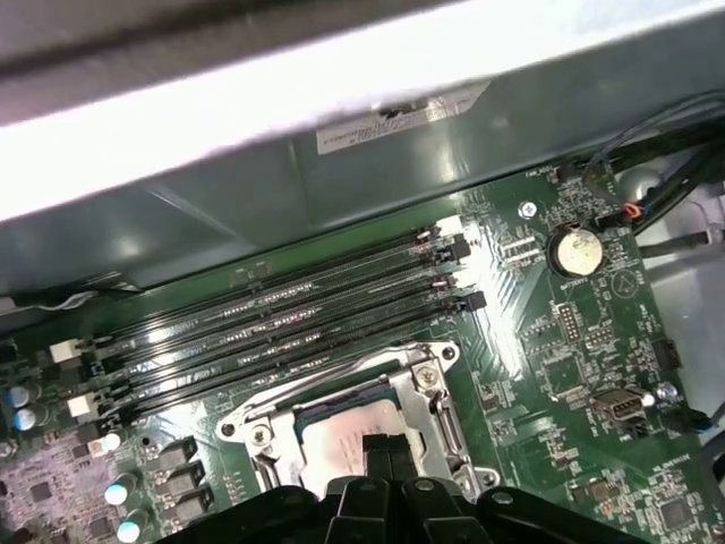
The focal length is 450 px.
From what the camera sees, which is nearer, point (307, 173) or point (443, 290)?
point (307, 173)

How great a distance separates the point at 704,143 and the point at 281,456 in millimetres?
239

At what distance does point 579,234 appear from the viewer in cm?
18.8

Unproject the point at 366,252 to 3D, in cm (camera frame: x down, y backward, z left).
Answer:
(-1.0, -18.3, -0.3)

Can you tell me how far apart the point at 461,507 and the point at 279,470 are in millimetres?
96

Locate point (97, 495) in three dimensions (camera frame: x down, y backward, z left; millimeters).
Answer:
(86, -174, 102)

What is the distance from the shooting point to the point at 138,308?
0.577 ft

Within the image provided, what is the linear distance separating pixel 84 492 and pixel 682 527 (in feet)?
0.822

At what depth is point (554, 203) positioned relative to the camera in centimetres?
19.3

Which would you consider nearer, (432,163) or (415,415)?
(432,163)

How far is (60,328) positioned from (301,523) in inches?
5.31

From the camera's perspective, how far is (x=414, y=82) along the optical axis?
36 mm

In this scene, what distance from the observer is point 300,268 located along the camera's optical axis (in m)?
0.182

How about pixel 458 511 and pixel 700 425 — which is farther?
pixel 700 425

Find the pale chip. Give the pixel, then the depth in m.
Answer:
(334, 435), 0.175 m

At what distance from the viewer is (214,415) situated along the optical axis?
0.178 metres

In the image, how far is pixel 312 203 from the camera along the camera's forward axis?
12.7cm

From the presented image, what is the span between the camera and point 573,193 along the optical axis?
194 millimetres
